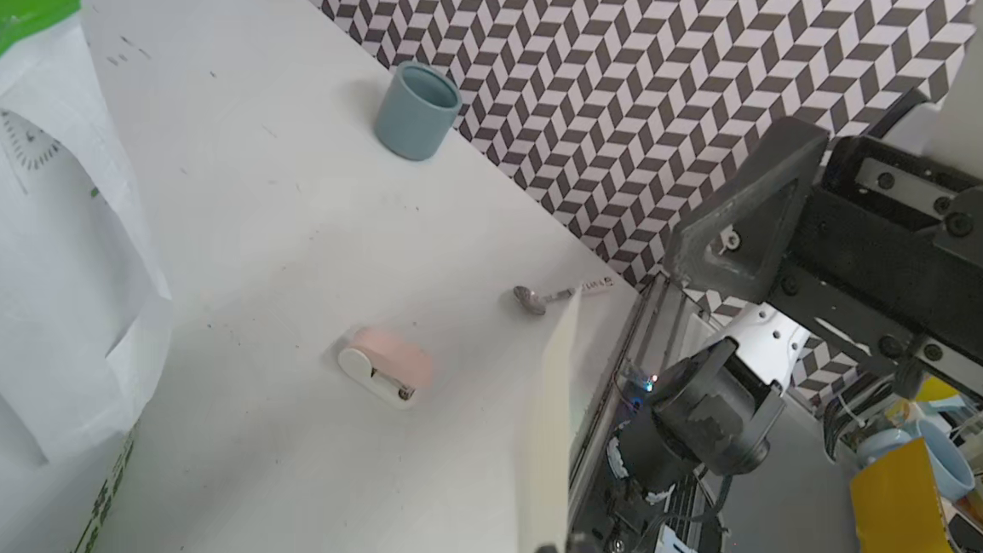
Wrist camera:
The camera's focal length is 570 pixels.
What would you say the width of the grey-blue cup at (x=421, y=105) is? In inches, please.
2.9 in wide.

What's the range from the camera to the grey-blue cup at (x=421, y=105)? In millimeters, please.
Looks like 587 mm.

